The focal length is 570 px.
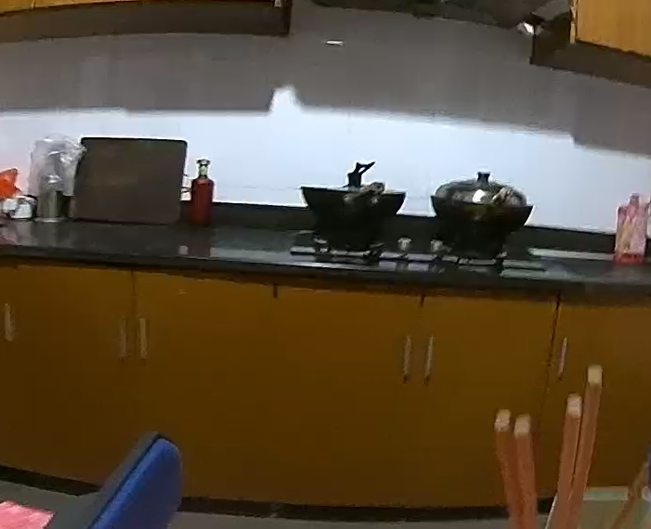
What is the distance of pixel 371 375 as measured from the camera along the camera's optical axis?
1475 millimetres

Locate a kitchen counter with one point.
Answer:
(234, 241)

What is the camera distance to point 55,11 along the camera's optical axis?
1.585 meters

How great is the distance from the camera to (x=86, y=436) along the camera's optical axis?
1506mm

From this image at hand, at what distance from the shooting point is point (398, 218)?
1.960 metres

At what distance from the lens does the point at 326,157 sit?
6.423 ft

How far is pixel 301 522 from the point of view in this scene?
1.548 m

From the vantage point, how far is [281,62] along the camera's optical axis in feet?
6.300

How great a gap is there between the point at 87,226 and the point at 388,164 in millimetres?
1049

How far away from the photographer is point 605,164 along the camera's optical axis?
1.952m

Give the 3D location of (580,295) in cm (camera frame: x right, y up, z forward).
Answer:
(69.3, -8.4, 144.6)

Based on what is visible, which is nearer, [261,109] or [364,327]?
[364,327]

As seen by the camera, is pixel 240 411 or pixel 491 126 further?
pixel 491 126

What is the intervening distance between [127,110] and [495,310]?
144.2 cm

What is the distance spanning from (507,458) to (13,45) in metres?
2.345

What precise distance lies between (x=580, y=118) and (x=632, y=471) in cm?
128.7

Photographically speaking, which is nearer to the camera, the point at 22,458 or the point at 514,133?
the point at 22,458

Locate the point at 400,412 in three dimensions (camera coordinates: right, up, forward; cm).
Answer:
(19.7, -39.8, 149.2)
